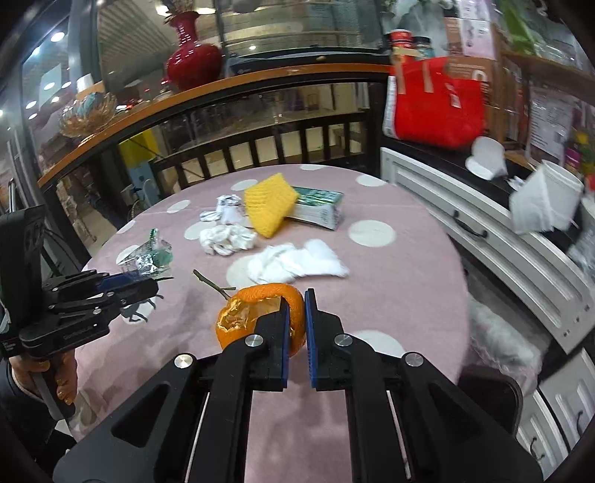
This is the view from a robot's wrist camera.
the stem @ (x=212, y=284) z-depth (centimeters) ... 29.0
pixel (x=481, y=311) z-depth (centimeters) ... 41.8
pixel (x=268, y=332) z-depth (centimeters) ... 8.6
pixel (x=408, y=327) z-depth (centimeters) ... 20.0
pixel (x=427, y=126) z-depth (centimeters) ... 48.2
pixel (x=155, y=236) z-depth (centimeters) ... 20.6
